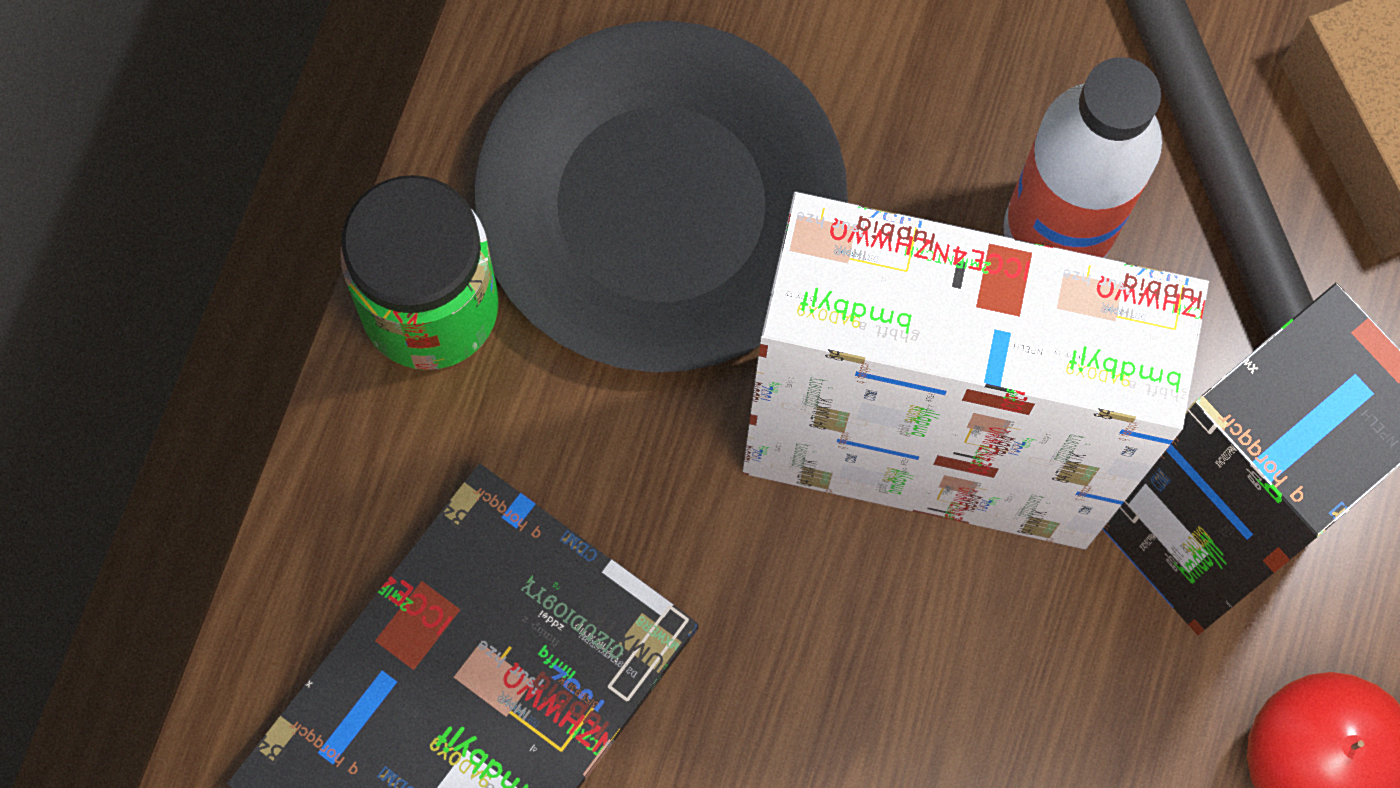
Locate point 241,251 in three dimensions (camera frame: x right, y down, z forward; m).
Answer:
(-0.326, -0.101, 1.762)

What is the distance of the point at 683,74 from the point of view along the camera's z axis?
1.125m

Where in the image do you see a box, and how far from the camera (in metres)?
[1267,460], 0.881 metres

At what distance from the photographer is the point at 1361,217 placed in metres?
1.121

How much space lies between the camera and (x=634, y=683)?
3.434ft

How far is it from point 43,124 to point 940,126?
504mm

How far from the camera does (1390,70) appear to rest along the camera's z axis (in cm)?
108.5

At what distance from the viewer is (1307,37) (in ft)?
3.614

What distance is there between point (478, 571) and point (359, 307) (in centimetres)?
12.4

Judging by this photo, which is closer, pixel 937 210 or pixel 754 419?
pixel 754 419

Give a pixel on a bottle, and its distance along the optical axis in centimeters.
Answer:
(1089,161), 99.1 centimeters

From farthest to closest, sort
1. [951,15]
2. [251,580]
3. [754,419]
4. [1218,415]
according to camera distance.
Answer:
[951,15] > [251,580] > [754,419] > [1218,415]

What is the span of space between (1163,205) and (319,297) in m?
0.793

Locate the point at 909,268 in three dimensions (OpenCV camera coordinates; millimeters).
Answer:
(76, -45, 893)

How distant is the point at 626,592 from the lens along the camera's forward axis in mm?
1057

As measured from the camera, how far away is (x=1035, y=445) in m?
0.941

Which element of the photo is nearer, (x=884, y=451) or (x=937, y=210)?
(x=884, y=451)

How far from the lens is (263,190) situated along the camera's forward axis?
1775 millimetres

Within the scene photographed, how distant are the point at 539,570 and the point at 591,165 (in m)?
0.190
